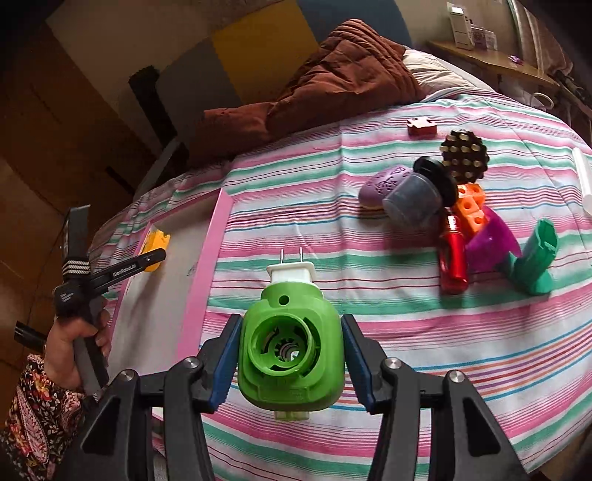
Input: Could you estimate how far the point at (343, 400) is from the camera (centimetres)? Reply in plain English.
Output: From the viewpoint of this photo, the point at (343, 400) is 14.3 centimetres away.
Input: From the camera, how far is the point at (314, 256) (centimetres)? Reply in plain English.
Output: In this image, the depth of the point at (314, 256) is roughly 22.4 centimetres.
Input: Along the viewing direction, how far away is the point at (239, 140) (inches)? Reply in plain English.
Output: The camera is separated from the point at (239, 140) by 14.7 inches.
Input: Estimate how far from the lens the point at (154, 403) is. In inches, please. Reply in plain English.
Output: Relative to the camera, the point at (154, 403) sits at a depth of 2.4 inches.
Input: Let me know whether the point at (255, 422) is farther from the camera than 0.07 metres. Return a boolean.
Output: True
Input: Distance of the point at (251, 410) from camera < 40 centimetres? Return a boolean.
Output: True
